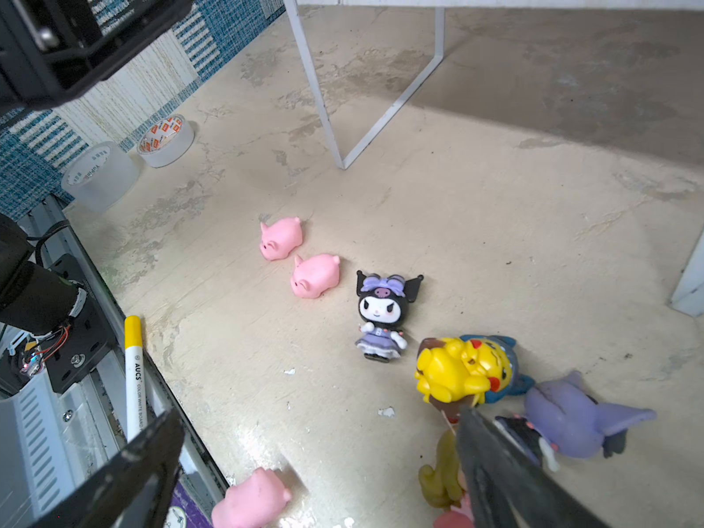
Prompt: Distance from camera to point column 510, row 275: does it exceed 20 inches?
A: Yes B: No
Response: B: No

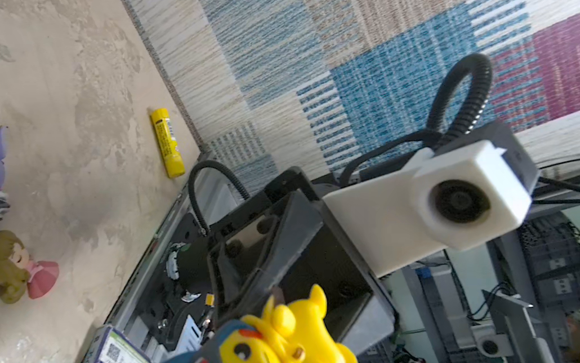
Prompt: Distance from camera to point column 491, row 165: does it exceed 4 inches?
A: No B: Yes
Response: B: Yes

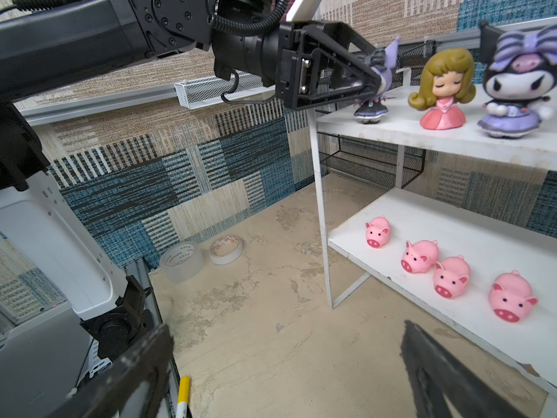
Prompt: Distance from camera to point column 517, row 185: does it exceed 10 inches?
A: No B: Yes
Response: B: Yes

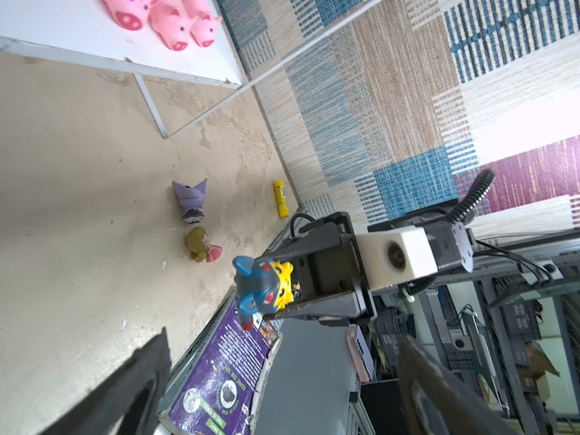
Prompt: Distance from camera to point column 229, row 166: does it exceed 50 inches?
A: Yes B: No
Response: B: No

